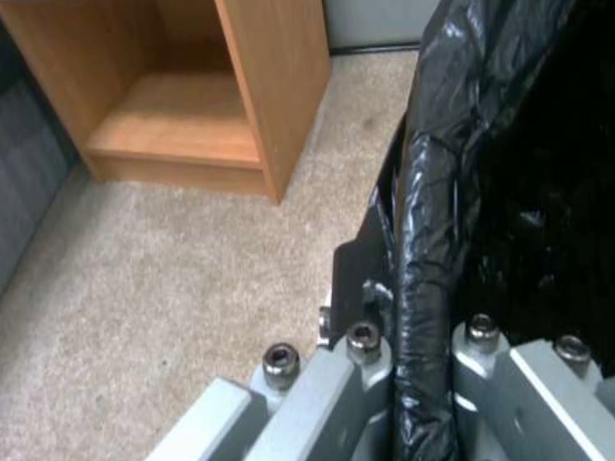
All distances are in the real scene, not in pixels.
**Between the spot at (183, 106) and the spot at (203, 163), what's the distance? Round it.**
Approximately 14 cm.

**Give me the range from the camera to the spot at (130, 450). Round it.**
Approximately 50 cm.

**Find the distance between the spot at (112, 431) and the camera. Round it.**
Approximately 52 cm.

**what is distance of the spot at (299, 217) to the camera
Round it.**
Approximately 66 cm.

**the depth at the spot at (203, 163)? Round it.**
Approximately 69 cm.

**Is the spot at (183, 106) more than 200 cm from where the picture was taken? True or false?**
False.

